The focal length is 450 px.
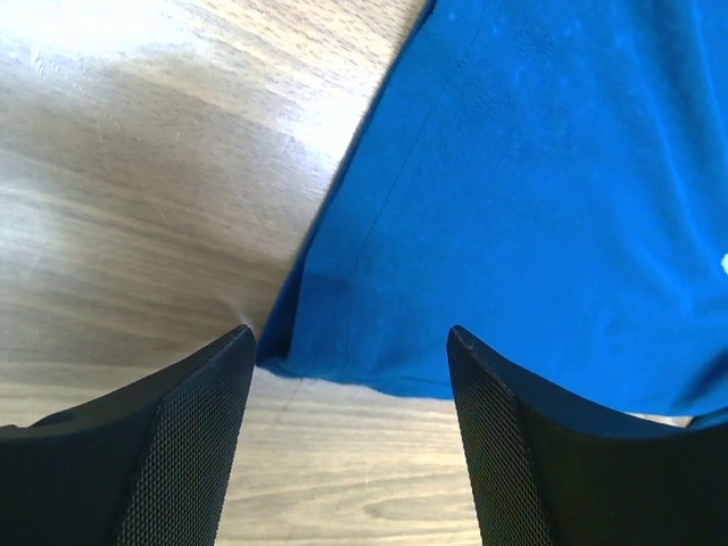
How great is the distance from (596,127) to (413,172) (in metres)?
0.093

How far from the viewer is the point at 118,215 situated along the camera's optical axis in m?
0.127

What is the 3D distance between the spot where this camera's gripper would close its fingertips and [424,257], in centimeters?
5.0

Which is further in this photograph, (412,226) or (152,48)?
(412,226)

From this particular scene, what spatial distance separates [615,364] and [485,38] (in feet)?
0.688

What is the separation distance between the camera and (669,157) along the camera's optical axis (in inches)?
8.74

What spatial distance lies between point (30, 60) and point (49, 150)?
2.1cm

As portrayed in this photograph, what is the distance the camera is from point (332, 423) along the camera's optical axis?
0.619 ft

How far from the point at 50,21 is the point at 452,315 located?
0.164m

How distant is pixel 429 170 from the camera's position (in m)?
0.166

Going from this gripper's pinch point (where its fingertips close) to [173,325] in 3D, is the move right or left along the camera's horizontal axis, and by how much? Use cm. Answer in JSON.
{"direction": "left", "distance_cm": 5.7}

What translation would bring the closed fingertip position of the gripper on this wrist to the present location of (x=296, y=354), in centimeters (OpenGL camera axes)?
(-2.0, -1.0, -1.8)

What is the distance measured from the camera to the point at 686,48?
0.200m

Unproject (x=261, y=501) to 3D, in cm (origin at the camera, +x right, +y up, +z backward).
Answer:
(-4.5, -9.4, -18.6)

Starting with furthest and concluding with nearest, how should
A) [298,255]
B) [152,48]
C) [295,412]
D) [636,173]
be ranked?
[636,173] > [295,412] > [298,255] > [152,48]

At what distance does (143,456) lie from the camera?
0.247 ft

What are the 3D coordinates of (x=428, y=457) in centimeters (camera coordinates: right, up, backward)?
(3.1, -9.1, -22.4)

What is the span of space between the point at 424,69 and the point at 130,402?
133 millimetres

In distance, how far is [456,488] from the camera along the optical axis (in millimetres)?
244

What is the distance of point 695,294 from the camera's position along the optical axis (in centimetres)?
28.3

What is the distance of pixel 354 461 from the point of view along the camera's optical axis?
202 millimetres

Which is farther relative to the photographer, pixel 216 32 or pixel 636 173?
pixel 636 173

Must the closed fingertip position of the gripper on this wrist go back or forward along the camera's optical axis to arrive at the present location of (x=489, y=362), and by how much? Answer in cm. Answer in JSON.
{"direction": "back", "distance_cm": 4.4}

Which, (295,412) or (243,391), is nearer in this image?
(243,391)

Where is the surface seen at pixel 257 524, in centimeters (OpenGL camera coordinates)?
(-4.7, -10.6, -18.9)

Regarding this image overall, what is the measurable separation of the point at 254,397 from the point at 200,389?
0.233 ft

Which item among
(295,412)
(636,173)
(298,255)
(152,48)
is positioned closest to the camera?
(152,48)
